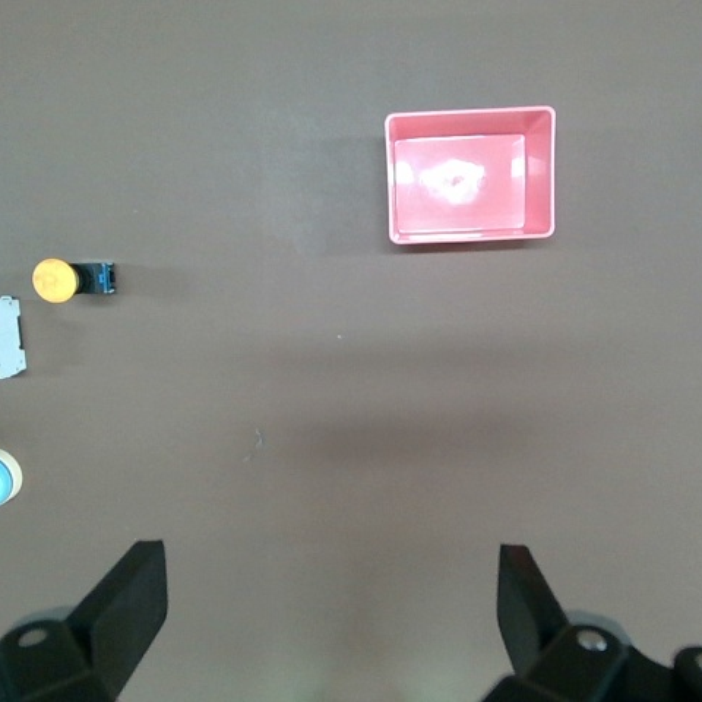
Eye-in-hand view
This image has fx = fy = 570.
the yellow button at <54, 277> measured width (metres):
0.041
